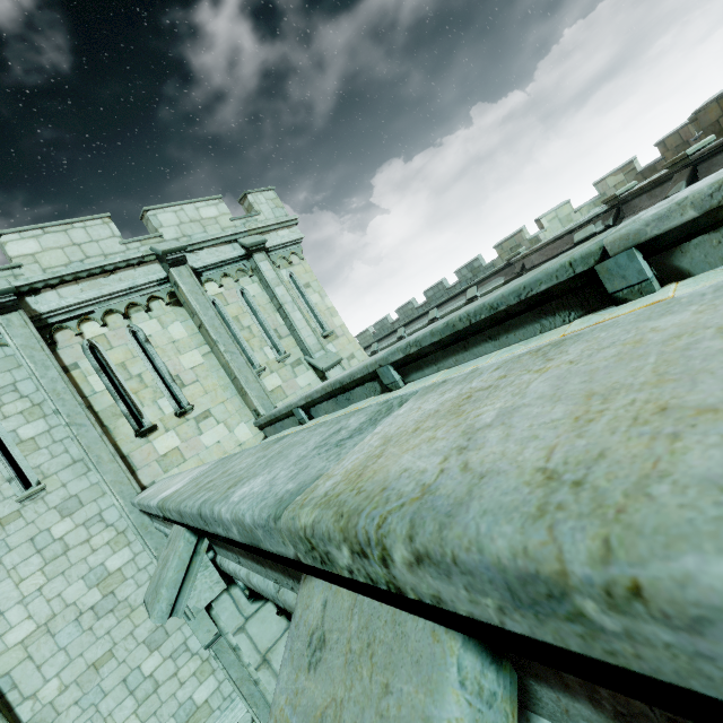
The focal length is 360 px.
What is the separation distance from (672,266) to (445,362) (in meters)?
2.44

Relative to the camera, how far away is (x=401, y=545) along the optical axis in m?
0.61

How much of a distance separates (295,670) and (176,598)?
2.63 metres

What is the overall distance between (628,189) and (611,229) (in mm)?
14788

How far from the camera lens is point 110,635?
7.12 m

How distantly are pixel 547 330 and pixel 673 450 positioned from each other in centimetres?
362

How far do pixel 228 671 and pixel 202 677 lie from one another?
2.10 feet

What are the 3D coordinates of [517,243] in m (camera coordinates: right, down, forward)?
(10.44, -7.88, 24.12)

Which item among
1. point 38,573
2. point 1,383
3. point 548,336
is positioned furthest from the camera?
point 1,383

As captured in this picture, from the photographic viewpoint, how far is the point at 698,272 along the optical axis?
2.74 metres

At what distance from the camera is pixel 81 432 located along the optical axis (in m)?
7.55

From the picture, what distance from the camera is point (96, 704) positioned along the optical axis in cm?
671

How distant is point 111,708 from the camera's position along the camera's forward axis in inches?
267

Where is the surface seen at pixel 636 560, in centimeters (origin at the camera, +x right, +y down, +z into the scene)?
(26, 19, 34)

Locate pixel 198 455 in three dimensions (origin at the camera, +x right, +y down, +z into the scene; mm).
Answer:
(-4106, 2373, 9094)

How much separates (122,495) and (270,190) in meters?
10.3

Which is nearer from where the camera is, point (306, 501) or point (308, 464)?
point (306, 501)

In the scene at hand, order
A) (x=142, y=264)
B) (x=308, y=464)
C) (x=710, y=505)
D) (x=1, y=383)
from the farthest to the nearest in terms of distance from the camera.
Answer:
(x=142, y=264), (x=1, y=383), (x=308, y=464), (x=710, y=505)

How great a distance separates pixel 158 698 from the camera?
7.16 metres

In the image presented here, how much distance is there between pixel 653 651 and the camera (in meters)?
0.36

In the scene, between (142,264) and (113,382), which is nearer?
(142,264)

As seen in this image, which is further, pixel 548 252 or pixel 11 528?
pixel 548 252

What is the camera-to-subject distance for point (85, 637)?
273 inches
